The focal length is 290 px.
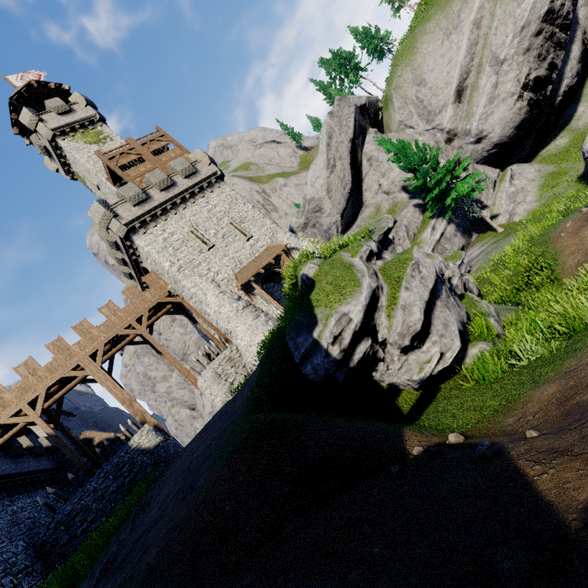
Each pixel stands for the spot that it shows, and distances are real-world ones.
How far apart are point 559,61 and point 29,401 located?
4944cm

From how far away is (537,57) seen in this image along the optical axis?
26.0m

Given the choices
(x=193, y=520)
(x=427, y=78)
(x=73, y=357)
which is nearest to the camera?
(x=193, y=520)

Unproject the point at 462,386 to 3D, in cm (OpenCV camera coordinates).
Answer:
(449, 246, 783)

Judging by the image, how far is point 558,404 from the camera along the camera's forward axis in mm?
4969

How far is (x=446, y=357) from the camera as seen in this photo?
7840mm

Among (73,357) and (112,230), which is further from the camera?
(112,230)

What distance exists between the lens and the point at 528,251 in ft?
55.1

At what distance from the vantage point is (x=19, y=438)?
73.8ft

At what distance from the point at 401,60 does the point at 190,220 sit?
3100 centimetres

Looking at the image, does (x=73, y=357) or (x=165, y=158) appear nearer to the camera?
(x=73, y=357)

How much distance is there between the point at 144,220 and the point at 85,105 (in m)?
18.6

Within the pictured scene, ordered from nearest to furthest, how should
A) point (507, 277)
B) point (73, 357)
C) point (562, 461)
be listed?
point (562, 461) < point (507, 277) < point (73, 357)

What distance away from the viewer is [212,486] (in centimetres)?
591

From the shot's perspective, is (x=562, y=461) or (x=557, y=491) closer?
(x=557, y=491)

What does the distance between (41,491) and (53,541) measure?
6.44 metres

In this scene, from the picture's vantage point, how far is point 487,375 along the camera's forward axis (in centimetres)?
736

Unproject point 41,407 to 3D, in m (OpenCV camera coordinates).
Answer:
(-16.37, 7.36, 19.08)

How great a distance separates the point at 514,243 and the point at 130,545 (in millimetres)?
23111

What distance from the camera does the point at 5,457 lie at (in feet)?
63.2

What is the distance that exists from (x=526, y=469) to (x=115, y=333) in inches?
975

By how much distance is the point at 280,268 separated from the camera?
24484 millimetres

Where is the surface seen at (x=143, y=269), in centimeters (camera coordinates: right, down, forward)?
(-1383, -224, 2706)
